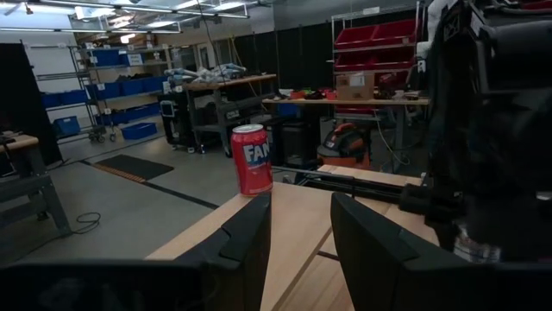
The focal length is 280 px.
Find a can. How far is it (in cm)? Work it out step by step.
Location: (250, 142)
Edge pixels: (235, 162), (269, 157)
Size in the image = √((269 − 235)² + (162 − 157)²) = 34 px
Real size ≈ 6.0 cm
Depth = focal length × real size ÷ size in the image = 280 × 6.0 ÷ 34 = 49.4 cm
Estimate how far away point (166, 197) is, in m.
2.825
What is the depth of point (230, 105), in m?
3.756
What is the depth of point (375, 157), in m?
3.205
